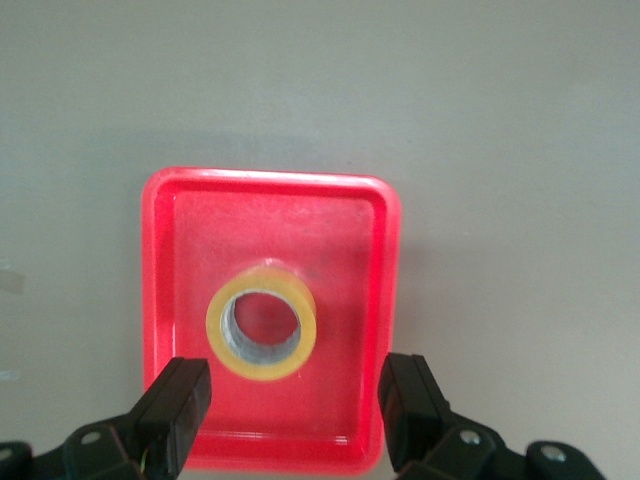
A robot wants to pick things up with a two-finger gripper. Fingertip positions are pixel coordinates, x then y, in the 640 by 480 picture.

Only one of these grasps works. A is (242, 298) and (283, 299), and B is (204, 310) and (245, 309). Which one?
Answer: B

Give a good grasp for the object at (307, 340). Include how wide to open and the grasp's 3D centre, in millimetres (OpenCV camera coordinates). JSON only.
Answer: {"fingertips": [[208, 292], [244, 309]], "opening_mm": 43, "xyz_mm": [-103, 64, 418]}

